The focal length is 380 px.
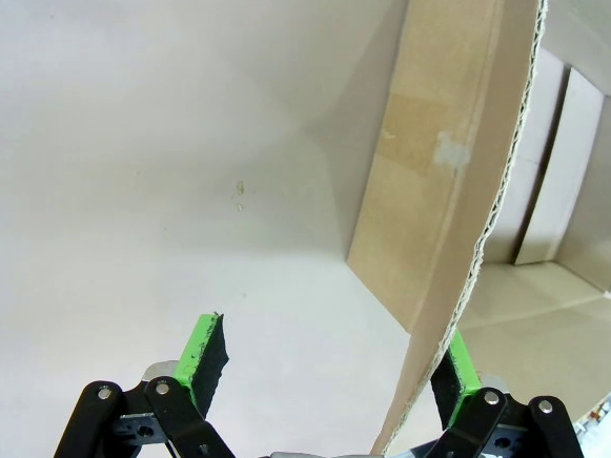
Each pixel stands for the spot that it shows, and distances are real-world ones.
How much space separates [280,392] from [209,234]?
0.643 ft

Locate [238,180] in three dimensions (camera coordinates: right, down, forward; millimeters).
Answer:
(-48, -35, 269)

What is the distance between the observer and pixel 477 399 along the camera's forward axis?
0.092 m

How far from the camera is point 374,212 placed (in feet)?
0.905

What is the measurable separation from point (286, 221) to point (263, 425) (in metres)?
0.246

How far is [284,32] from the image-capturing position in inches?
9.33

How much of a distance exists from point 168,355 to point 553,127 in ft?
1.490

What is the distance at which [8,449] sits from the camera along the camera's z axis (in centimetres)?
28.2

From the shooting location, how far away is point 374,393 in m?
0.431

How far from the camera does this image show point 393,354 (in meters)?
0.411

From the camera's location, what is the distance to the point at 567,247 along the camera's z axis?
41.1cm

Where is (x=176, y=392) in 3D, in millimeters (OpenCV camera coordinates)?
(-35, 44, 93)

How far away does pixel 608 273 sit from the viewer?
1.149 feet

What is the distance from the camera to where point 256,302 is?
0.316 m

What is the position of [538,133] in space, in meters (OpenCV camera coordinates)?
(0.248, -0.102, 0.346)

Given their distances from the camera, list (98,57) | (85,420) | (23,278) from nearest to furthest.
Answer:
(85,420) → (98,57) → (23,278)

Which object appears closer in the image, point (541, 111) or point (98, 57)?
point (98, 57)

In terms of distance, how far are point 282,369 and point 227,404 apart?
0.229 feet

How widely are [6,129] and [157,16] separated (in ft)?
0.413

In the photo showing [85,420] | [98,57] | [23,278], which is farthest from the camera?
[23,278]

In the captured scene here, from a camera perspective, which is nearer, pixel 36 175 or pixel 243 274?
pixel 36 175

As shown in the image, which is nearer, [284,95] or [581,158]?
[284,95]

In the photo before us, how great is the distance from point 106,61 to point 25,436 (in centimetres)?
38.1
